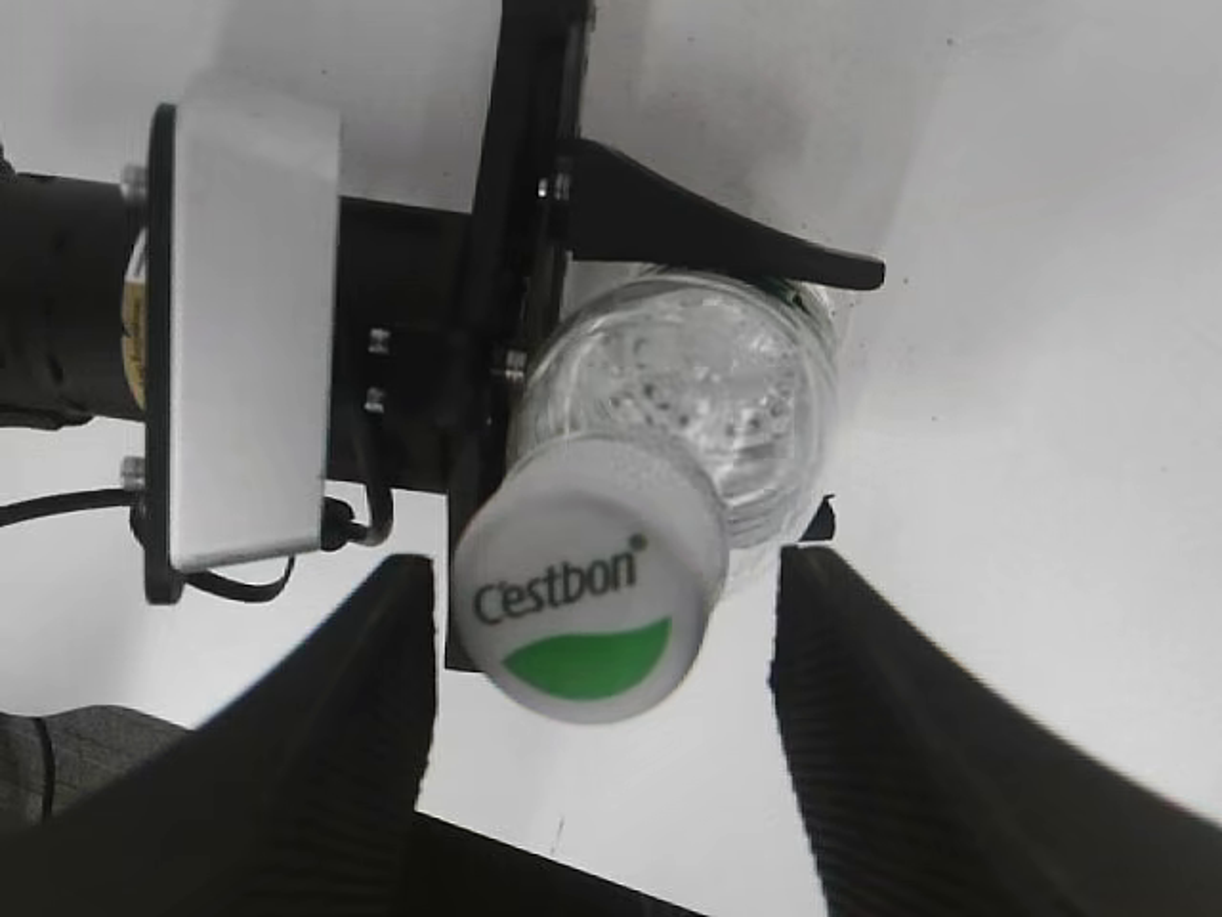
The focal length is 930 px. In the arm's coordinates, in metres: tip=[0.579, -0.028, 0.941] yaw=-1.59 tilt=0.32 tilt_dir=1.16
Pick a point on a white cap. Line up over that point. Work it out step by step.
White cap: at (590, 572)
Going straight down, the gripper lands at: (606, 619)
Error right in the picture ≈ 0.001 m
Error up in the picture ≈ 0.012 m
Picture right, in the arm's axes = (cos(yaw), sin(yaw)) = (cos(-1.59), sin(-1.59)) = (-0.019, -1.000)
Picture up, in the arm's axes = (-sin(yaw), cos(yaw)) = (1.000, -0.019)
Move = error right × picture right + error up × picture up = 0.001 × (-0.019, -1.000) + 0.012 × (1.000, -0.019) = (0.012, -0.001) m
Target = tip + move = (0.579, -0.028) + (0.012, -0.001) = (0.591, -0.029) m
Length of the move = √(0.012² + (-0.001)²) = 0.012 m
Lined up already (within 0.02 m)? 0.012 < 0.02, so yes
